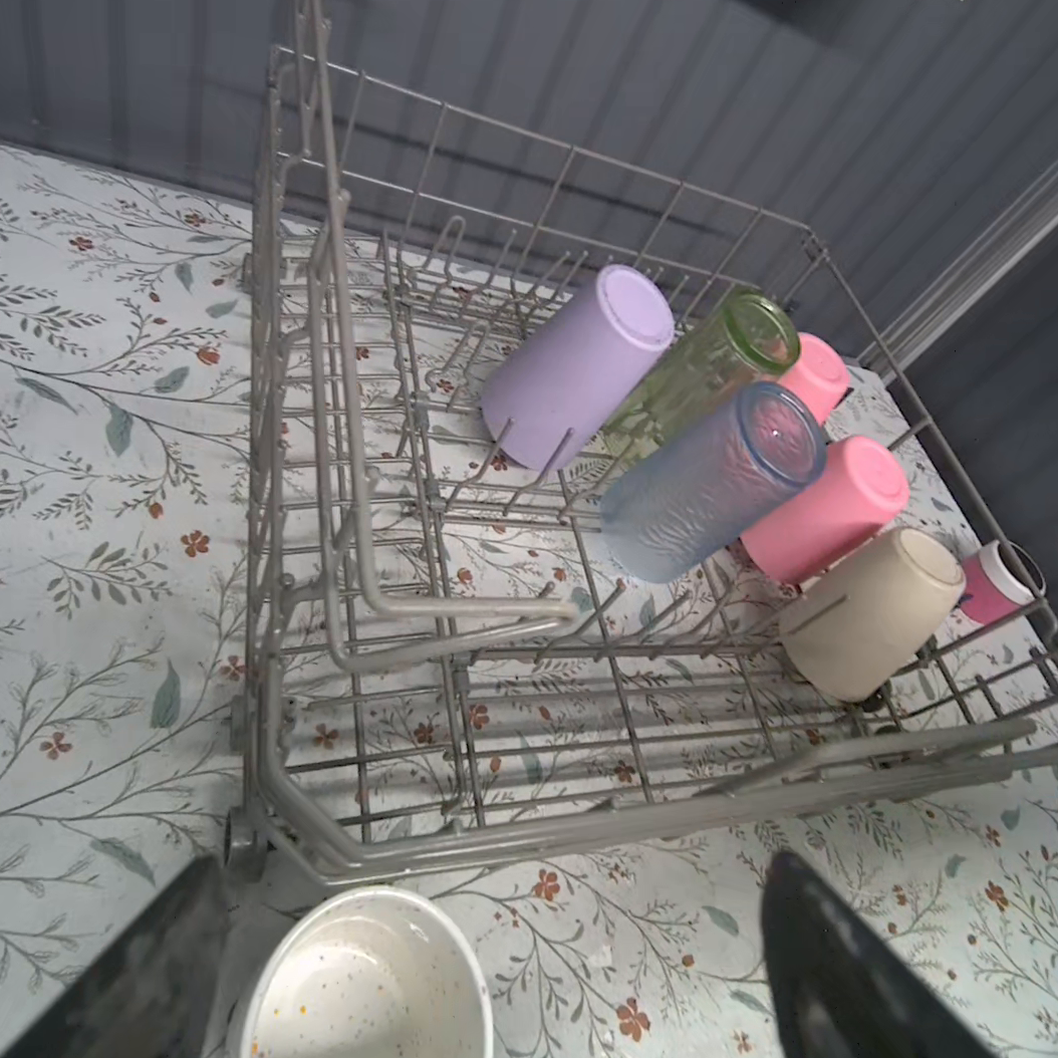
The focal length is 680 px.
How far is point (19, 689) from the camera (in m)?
0.333
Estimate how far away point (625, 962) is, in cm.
37.3
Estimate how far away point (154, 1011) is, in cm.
7.5
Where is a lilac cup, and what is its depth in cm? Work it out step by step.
Location: (576, 366)
Edges: (502, 447), (658, 290)
Size in the image = √((658 − 502)² + (447 − 290)²) = 221 px
Actual size ≈ 14.4 cm
Distance from the camera = focal length × actual size / size in the image = 680 × 14.4 / 221 = 44.3 cm
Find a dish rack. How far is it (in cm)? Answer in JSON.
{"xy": [496, 705], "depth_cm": 42.8}
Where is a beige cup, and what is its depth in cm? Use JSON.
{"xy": [877, 604], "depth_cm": 43.7}
